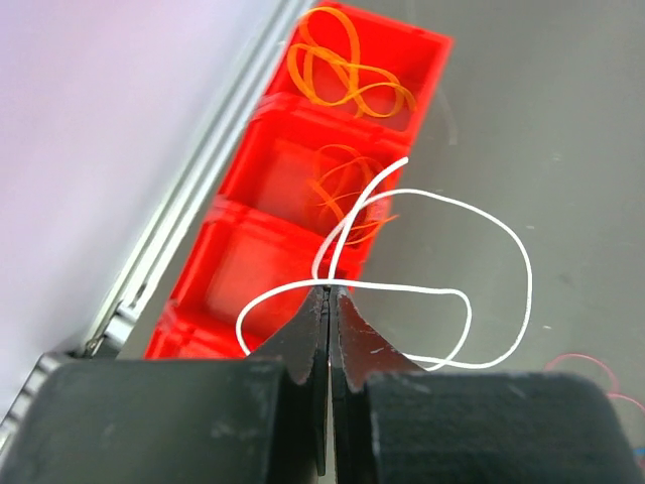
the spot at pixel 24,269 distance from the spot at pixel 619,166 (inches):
24.6
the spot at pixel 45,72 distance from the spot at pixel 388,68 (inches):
13.1
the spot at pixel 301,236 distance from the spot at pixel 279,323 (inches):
4.6
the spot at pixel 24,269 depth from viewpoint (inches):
14.8
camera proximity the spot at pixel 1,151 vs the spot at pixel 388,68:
spot at pixel 1,151
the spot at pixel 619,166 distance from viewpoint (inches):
16.8
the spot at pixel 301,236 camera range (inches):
14.5
